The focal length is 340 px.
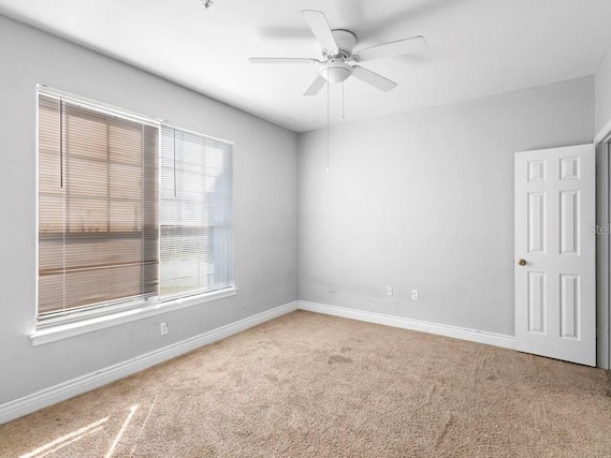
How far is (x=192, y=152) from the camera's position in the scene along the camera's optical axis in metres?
3.62

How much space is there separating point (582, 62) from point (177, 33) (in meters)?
3.39

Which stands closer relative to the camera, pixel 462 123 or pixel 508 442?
pixel 508 442

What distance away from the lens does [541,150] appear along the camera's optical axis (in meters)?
3.29

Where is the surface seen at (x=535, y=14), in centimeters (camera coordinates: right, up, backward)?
(155, 144, -224)

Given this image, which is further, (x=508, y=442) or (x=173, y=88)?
(x=173, y=88)

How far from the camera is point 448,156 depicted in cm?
392

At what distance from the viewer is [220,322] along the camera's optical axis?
3.89 meters

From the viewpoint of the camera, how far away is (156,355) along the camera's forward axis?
126 inches

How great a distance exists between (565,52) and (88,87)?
3889 mm

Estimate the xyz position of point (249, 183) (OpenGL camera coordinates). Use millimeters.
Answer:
(-715, 579, -4315)

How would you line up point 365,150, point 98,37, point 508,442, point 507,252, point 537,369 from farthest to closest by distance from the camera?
point 365,150 → point 507,252 → point 537,369 → point 98,37 → point 508,442

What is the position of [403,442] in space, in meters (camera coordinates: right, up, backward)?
(0.60, -1.31, -2.05)

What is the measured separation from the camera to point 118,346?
291 cm

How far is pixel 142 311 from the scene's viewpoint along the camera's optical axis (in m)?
3.09

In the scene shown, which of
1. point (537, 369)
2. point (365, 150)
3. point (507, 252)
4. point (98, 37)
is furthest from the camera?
point (365, 150)

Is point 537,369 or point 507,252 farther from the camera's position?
point 507,252

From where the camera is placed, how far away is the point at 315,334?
4.02 m

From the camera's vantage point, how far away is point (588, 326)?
3.08m

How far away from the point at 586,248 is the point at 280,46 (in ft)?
10.8

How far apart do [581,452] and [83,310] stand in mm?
3567

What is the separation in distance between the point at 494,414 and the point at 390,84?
101 inches

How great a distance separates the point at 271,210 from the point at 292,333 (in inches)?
65.3
